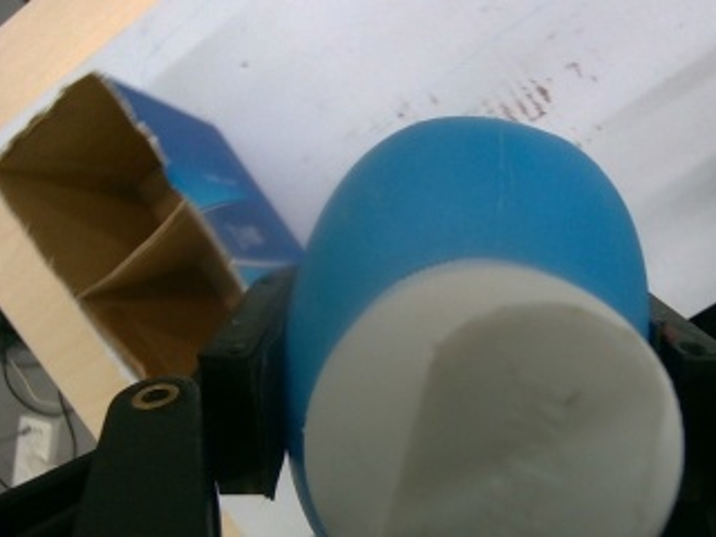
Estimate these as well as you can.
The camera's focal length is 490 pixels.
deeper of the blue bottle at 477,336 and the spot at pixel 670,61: The spot at pixel 670,61
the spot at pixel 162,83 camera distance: 47 cm
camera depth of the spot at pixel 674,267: 41 cm
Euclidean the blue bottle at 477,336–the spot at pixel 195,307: 40 cm
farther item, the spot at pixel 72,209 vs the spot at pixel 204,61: The spot at pixel 204,61
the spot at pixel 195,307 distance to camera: 43 cm
